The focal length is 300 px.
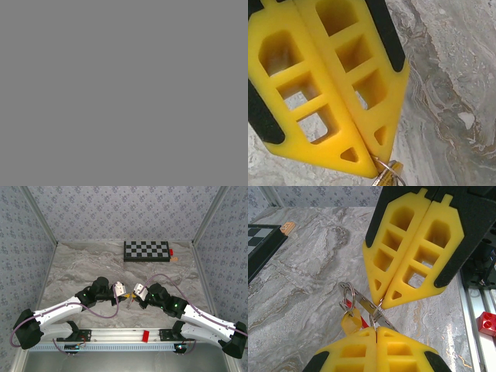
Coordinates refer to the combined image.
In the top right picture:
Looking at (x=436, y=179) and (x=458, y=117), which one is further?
(x=458, y=117)

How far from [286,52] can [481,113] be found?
0.958 feet

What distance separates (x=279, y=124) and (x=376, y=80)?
3.5cm

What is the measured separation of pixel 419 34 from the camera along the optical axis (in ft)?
1.33

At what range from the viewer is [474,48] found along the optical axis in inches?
15.63

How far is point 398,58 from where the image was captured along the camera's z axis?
10.1cm

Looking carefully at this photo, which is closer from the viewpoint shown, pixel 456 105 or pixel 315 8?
pixel 315 8

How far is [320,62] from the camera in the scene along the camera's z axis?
0.09 metres

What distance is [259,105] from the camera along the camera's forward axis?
0.271 ft

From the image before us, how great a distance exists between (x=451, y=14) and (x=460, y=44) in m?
0.06

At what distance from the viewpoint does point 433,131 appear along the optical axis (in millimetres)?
324

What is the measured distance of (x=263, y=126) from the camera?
8.5cm

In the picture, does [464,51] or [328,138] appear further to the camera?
[464,51]

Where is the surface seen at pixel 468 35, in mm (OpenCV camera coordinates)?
(135, -80, 409)

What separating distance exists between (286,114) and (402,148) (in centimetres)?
23.7

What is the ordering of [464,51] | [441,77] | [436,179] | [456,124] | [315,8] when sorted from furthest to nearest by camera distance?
[464,51]
[441,77]
[456,124]
[436,179]
[315,8]

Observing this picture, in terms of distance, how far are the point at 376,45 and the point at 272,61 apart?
3.2cm

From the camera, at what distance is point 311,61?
8.7 cm

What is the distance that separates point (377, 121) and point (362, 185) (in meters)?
0.20

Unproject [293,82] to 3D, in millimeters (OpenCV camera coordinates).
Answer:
(-22, -3, 88)

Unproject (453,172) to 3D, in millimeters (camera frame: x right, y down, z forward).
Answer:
(83, 81, 299)

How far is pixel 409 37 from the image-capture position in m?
0.40

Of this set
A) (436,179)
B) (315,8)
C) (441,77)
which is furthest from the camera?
(441,77)
